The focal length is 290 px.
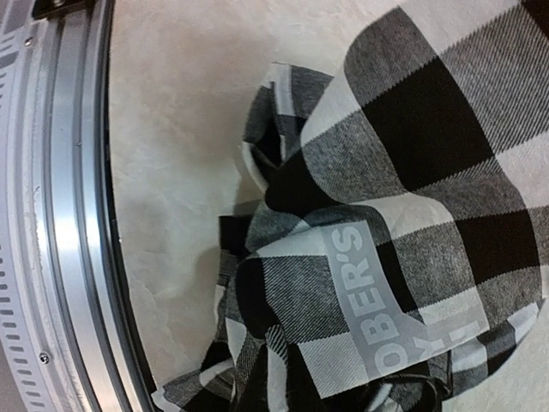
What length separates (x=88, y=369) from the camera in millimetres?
173

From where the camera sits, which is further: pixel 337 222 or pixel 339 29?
pixel 339 29

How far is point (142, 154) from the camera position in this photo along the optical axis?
0.19 metres

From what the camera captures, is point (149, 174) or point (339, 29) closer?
point (149, 174)

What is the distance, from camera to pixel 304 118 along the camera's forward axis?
168 millimetres

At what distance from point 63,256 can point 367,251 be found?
0.21m

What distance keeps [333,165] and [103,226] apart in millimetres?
165

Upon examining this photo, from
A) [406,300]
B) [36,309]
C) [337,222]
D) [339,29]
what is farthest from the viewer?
[339,29]

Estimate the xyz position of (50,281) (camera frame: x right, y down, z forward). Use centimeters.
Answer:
(-17.2, 5.9, 17.2)

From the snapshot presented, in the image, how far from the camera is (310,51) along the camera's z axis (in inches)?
8.76

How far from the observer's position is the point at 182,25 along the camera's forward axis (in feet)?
0.67

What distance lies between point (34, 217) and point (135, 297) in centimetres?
10.3

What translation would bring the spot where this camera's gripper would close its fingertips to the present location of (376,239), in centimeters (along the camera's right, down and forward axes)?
(4.5, -3.7, 3.6)

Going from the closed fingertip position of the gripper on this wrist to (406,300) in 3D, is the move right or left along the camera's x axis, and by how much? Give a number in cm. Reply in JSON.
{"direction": "right", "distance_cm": 5.7}

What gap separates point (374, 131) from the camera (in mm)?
98

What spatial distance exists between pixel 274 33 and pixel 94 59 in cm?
15.2

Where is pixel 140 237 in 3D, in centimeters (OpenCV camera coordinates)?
(-9.5, 2.3, 19.0)

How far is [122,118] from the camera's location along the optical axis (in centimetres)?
19.1

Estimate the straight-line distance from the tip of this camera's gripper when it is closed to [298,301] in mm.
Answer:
26

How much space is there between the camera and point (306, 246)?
0.13 m

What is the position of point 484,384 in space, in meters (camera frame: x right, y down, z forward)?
(0.251, 0.217, 0.243)

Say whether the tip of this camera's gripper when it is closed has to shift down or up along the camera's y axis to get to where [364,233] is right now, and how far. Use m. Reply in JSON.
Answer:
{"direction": "up", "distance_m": 0.040}

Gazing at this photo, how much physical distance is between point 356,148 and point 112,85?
19.2cm

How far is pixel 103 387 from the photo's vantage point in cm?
17.4

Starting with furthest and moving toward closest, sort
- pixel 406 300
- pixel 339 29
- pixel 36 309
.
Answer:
pixel 339 29 > pixel 36 309 > pixel 406 300

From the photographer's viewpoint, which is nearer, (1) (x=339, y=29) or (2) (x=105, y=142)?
(2) (x=105, y=142)

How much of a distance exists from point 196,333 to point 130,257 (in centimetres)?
7.2
